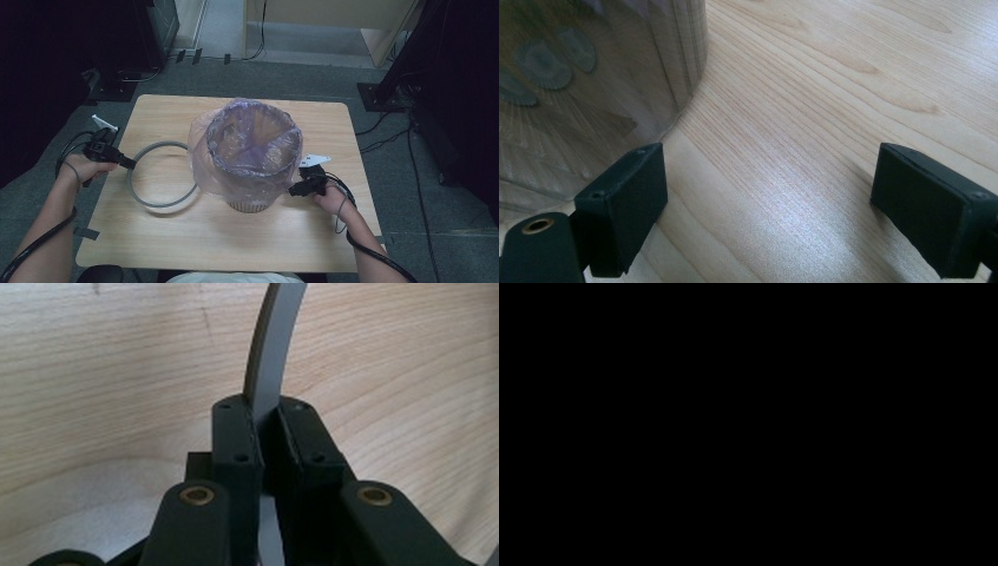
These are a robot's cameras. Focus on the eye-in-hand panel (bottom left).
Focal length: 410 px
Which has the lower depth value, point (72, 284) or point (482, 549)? point (72, 284)
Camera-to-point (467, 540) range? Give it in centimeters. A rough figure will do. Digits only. 25
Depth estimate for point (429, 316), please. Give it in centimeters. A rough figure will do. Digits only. 21
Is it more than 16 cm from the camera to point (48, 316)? no
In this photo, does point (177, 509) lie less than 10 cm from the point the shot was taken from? yes
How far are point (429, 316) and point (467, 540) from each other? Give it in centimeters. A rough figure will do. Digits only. 14
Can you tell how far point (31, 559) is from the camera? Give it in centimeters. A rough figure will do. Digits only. 12
